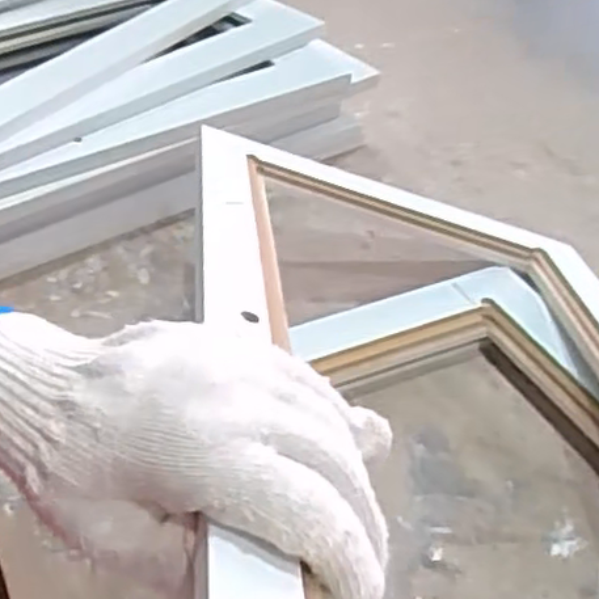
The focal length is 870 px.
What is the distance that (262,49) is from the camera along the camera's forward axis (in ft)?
2.14

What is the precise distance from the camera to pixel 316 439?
0.27 metres

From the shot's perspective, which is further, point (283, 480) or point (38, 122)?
point (38, 122)

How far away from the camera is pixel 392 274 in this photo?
1.921ft

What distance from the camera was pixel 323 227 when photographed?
0.62 metres

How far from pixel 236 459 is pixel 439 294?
312 millimetres

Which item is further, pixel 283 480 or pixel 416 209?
pixel 416 209

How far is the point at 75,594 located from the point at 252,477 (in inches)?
7.65

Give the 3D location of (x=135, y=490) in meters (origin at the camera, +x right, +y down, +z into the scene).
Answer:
(-0.048, 0.056, 0.253)

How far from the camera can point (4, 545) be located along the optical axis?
414 millimetres

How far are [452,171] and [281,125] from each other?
0.14 m

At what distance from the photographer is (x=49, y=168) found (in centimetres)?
53.7

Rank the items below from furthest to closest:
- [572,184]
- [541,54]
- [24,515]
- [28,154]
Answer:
[541,54]
[572,184]
[28,154]
[24,515]

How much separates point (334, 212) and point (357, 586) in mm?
399

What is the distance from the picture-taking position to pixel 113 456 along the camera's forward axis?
25.1cm

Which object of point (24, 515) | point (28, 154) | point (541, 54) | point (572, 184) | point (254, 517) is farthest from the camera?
point (541, 54)

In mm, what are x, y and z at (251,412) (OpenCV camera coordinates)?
(-15, 33, 263)

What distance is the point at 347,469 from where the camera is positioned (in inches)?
10.70

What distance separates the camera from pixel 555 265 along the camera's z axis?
0.57 metres

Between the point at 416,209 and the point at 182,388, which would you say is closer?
the point at 182,388

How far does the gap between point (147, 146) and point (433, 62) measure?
0.37 metres

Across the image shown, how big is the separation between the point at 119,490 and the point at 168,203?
38.7cm

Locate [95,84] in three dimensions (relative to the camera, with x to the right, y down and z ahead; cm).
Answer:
(-14.4, -15.2, 59.3)
